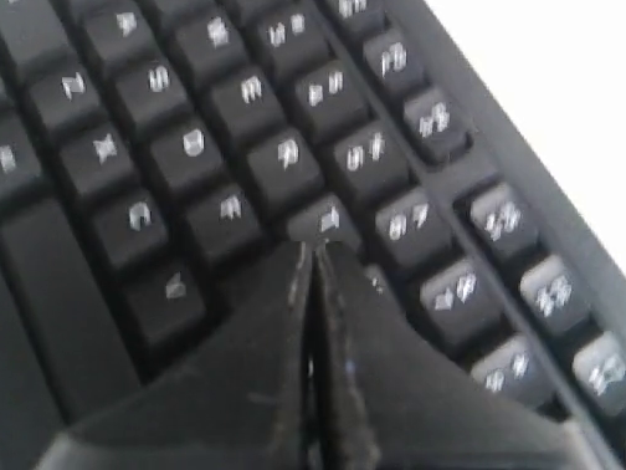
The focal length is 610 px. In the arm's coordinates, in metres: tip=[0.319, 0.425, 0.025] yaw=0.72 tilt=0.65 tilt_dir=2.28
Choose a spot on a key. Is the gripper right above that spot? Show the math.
Key: at (88, 364)
Where the gripper would land: (309, 320)
Error right in the picture ≈ -0.048 m
Error up in the picture ≈ -0.009 m
Picture right, in the arm's axes = (cos(yaw), sin(yaw)) = (cos(0.72), sin(0.72)) = (0.752, 0.659)
Picture up, in the arm's axes = (-sin(yaw), cos(yaw)) = (-0.659, 0.752)
Move = error right × picture right + error up × picture up = -0.048 × (0.752, 0.659) + (-0.009) × (-0.659, 0.752) = (-0.030, -0.038) m
Target = tip + move = (0.319, 0.425) + (-0.030, -0.038) = (0.289, 0.387) m
Distance to move = √((-0.030)² + (-0.038)²) = 0.048 m
Lined up (within 0.02 m)? 0.048 ≥ 0.02, so no
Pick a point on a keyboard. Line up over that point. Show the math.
Keyboard: at (185, 75)
Where the gripper would land: (309, 320)
Error right in the picture ≈ -0.032 m
Error up in the picture ≈ 0.061 m
Picture right, in the arm's axes = (cos(yaw), sin(yaw)) = (cos(0.72), sin(0.72)) = (0.752, 0.659)
Picture up, in the arm's axes = (-sin(yaw), cos(yaw)) = (-0.659, 0.752)
Move = error right × picture right + error up × picture up = -0.032 × (0.752, 0.659) + 0.061 × (-0.659, 0.752) = (-0.064, 0.025) m
Target = tip + move = (0.319, 0.425) + (-0.064, 0.025) = (0.255, 0.450) m
Distance to move = √((-0.064)² + 0.025²) = 0.069 m
Lined up before the move (within 0.02 m)? 0.069 ≥ 0.02, so no
